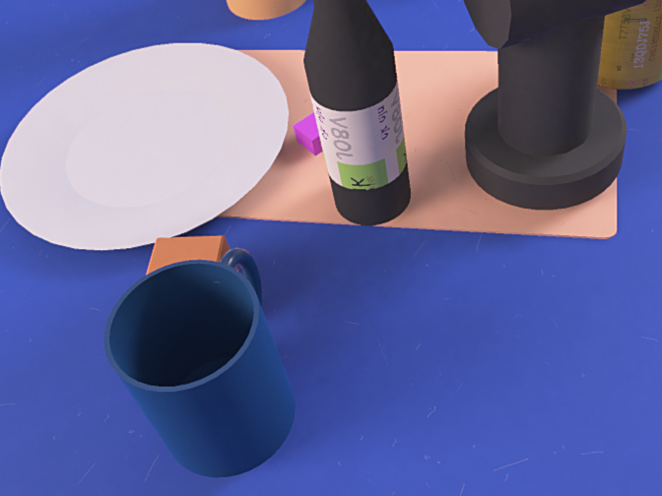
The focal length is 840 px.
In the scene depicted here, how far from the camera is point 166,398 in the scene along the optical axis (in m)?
0.448

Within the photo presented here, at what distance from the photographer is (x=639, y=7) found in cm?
61.9

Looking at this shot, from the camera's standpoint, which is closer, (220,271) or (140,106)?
(220,271)

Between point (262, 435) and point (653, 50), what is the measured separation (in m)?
0.421

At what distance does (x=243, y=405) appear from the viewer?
1.560 feet

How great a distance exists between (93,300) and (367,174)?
0.229 meters

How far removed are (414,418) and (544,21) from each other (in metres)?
0.257

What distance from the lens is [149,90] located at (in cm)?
77.7

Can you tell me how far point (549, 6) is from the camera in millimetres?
489

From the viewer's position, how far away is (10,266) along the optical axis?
670 millimetres

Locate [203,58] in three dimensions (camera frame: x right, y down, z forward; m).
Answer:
(-0.119, -0.177, 0.781)

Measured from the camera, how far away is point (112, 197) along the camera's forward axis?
0.693 m

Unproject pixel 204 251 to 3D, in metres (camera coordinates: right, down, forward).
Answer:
(-0.088, 0.002, 0.579)

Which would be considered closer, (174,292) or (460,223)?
(174,292)

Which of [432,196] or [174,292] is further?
[432,196]

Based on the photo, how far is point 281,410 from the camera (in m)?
0.517

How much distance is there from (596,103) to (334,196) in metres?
0.210
